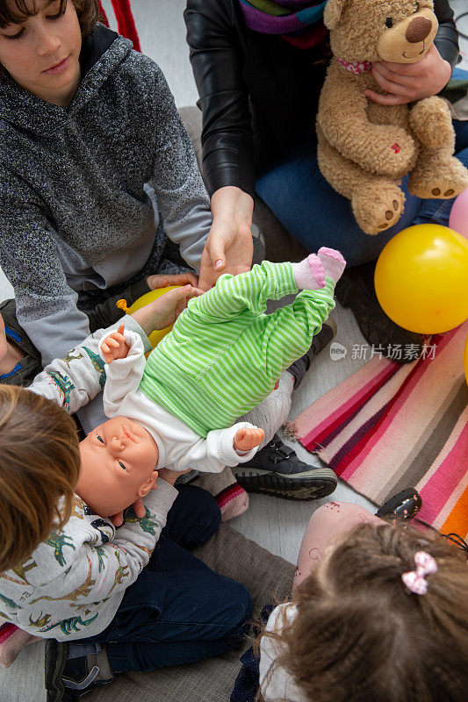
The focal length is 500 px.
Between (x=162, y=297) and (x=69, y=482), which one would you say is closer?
(x=69, y=482)

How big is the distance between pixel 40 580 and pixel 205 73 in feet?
3.31

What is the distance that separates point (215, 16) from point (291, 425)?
2.98 feet

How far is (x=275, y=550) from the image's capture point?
1110 millimetres

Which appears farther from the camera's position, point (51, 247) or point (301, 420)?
point (301, 420)

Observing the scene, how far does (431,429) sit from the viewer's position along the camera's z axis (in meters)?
1.21

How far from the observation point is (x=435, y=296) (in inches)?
40.9

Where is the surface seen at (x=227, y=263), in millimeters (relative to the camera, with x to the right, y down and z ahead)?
(-13, -183, 1044)

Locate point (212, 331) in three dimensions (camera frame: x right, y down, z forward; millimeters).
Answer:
(-37, -35, 877)

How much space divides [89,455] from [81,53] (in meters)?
0.69

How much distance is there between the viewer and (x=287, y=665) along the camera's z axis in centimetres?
58

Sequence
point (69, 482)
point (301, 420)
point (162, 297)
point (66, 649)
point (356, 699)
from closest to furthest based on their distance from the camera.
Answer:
point (356, 699) < point (69, 482) < point (66, 649) < point (162, 297) < point (301, 420)

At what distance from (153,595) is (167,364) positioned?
0.40m

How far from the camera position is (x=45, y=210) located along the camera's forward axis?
38.2 inches

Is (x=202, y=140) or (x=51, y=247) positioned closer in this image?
(x=51, y=247)

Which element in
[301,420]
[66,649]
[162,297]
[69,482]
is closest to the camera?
[69,482]

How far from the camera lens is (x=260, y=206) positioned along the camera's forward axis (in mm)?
1345

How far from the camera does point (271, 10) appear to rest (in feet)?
3.06

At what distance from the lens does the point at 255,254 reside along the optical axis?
119 centimetres

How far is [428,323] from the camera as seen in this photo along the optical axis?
1.10 m

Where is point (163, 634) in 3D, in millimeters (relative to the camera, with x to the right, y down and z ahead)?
(-120, 486, 853)

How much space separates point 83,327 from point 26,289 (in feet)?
0.43

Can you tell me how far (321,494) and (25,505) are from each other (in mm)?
709
